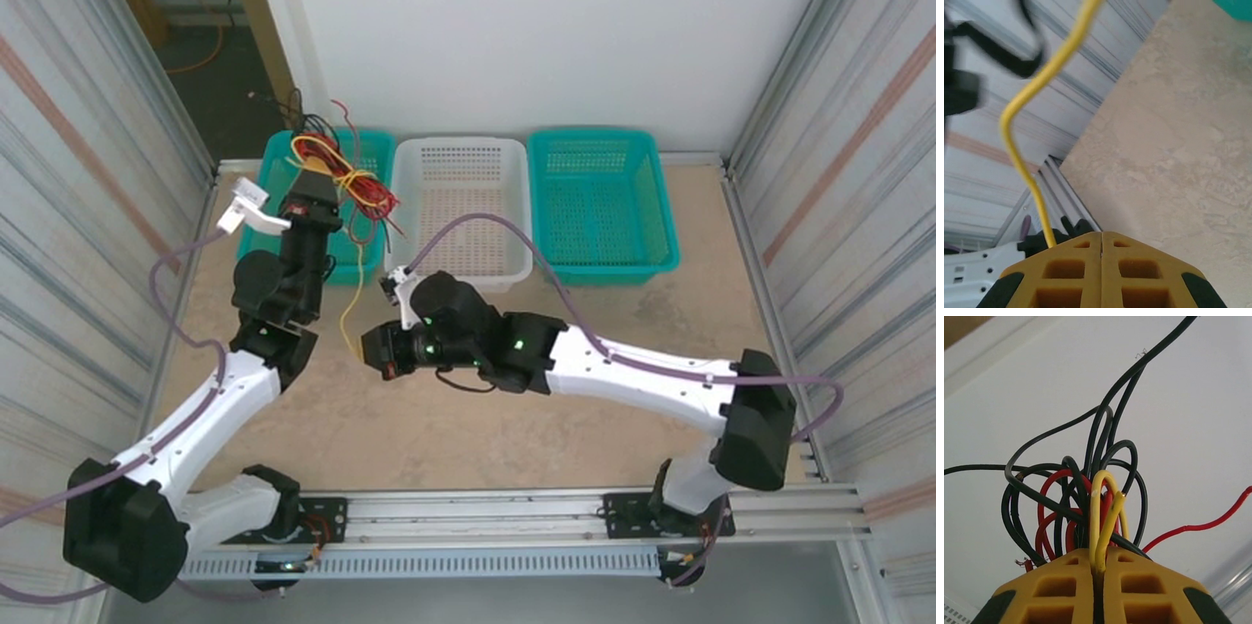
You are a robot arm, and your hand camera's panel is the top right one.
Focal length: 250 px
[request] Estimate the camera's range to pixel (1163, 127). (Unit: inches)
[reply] 16.3 in
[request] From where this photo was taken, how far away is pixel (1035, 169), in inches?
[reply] 24.9 in
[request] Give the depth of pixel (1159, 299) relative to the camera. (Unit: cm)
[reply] 6.0 cm
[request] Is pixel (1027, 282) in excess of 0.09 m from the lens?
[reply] no
